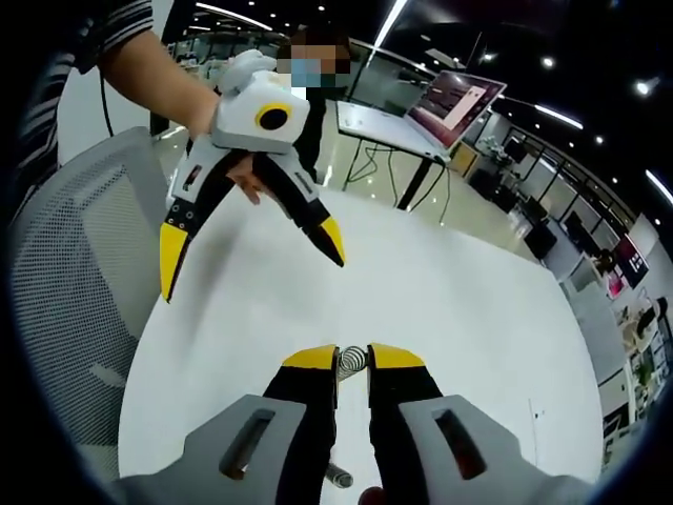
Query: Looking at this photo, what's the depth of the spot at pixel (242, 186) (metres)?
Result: Somewhere near 0.24 m.
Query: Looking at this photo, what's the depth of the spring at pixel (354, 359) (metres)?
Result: Somewhere near 0.12 m.
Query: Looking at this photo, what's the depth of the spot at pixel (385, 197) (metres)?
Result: Somewhere near 2.17 m.
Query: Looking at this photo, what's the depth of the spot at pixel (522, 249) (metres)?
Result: Somewhere near 2.92 m.
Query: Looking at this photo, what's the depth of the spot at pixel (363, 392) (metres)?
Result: Somewhere near 0.20 m.
